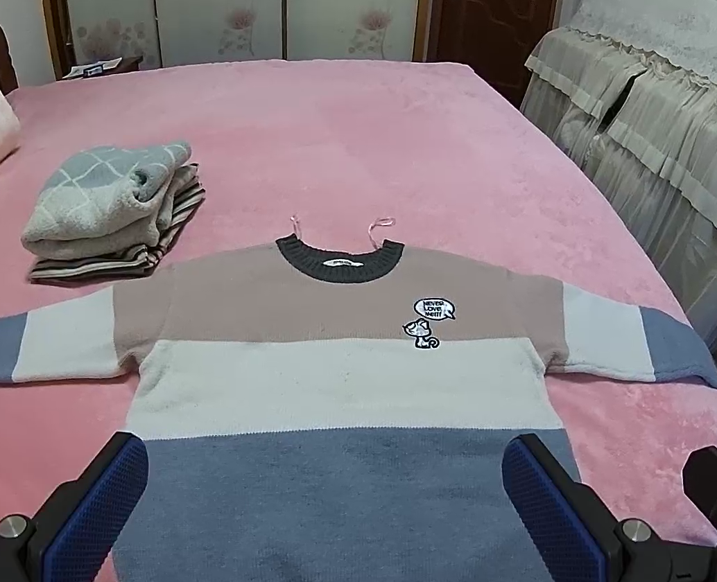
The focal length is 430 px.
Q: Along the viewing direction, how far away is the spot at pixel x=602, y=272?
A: roughly 0.63 metres
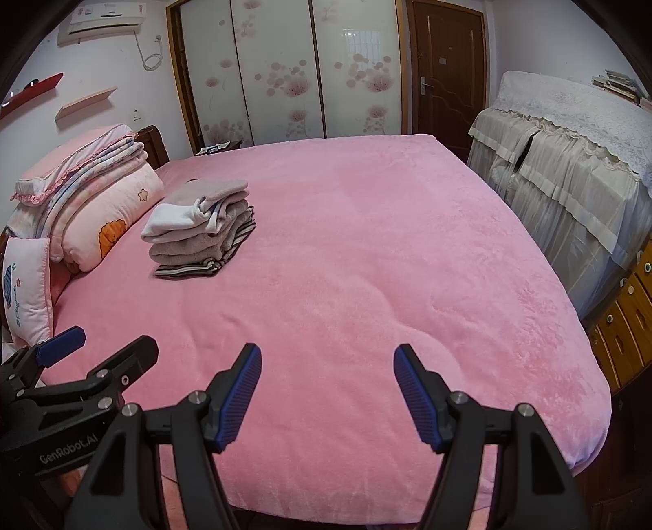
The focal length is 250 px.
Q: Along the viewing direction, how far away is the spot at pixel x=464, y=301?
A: roughly 0.42 metres
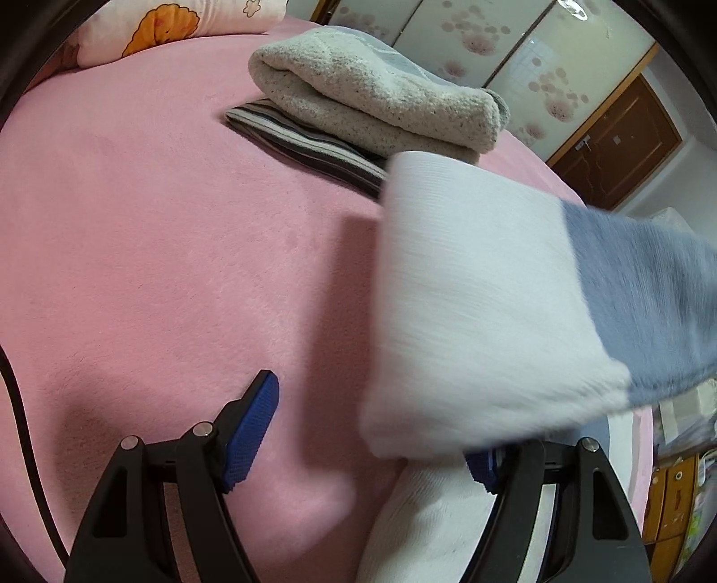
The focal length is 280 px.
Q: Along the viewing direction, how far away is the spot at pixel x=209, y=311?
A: roughly 0.12 metres
